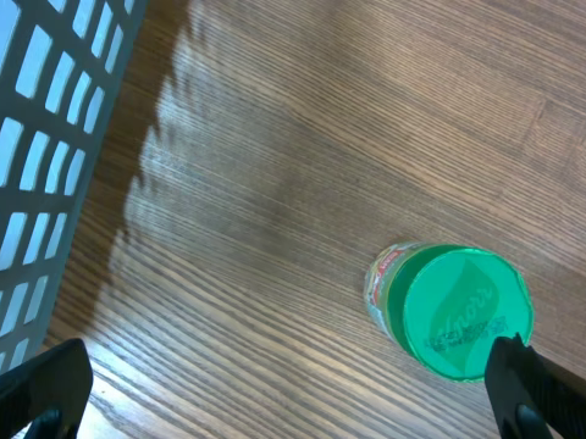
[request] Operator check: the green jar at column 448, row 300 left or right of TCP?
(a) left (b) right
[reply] (b) right
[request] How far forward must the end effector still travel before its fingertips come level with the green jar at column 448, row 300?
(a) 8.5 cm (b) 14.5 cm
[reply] (a) 8.5 cm
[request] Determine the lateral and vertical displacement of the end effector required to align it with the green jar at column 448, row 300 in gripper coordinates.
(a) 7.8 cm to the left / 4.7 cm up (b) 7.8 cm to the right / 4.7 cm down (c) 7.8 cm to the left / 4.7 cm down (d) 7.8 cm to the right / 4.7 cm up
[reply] (b) 7.8 cm to the right / 4.7 cm down
